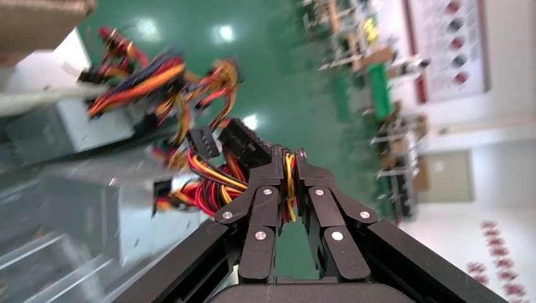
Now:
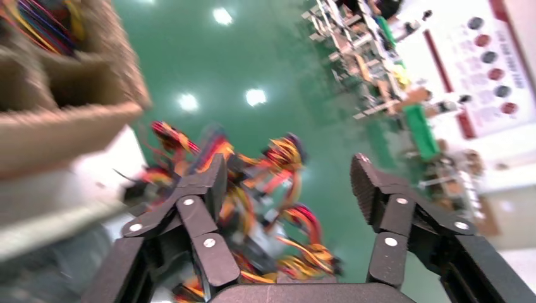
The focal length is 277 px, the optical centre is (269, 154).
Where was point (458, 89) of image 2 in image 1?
[422, 53]
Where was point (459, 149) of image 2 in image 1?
[410, 111]
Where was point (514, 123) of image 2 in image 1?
[463, 92]
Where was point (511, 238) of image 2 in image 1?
[437, 193]
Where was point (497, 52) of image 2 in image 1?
[464, 20]
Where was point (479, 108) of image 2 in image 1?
[436, 75]
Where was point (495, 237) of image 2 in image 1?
[425, 192]
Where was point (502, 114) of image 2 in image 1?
[455, 83]
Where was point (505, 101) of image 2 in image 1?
[460, 71]
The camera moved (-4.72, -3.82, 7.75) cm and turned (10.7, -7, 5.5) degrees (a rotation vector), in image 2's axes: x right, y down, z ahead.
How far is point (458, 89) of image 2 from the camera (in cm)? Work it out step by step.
Match in image 1: (422, 53)
Lens distortion: small
With the camera's turn undone = (422, 53) rotated by (-10.7, 7, -5.5) degrees = (451, 87)
Parallax in x = 451 - 458 = -7 px, too small to triangulate
Depth: about 322.9 cm
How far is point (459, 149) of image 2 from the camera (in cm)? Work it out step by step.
Match in image 1: (410, 111)
Lens distortion: small
With the camera's turn undone = (410, 111) rotated by (-10.7, 7, -5.5) degrees = (450, 146)
Parallax in x = 450 - 459 = -9 px, too small to triangulate
Depth: about 330.6 cm
